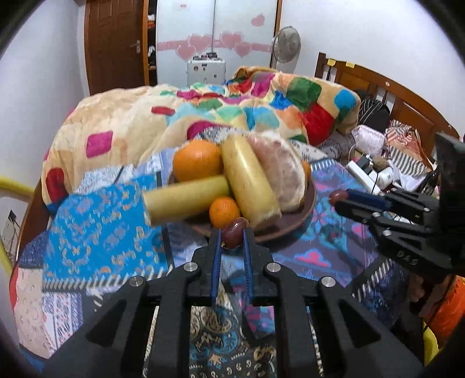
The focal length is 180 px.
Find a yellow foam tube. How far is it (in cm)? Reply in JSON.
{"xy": [180, 201], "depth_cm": 15.5}
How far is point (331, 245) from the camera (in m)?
0.18
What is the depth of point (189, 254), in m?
0.17
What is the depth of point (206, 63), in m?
1.33
